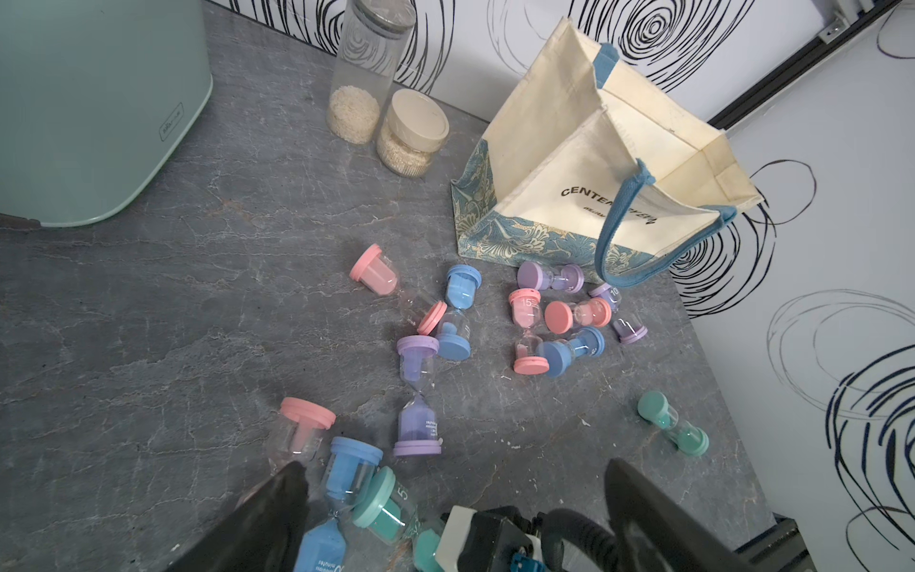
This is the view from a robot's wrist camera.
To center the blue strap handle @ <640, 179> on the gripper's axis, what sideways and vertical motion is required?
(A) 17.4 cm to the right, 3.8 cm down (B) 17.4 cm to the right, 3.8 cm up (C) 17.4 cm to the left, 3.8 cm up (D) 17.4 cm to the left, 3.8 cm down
(B)
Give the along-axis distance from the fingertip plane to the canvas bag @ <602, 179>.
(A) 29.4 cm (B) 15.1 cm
(A)
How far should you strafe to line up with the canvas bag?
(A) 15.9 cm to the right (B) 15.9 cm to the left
(A)
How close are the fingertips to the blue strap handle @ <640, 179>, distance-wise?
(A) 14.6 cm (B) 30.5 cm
(B)
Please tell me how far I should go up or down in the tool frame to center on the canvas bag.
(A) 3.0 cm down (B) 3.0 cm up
(B)
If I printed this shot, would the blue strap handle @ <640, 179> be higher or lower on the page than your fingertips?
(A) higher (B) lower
(A)
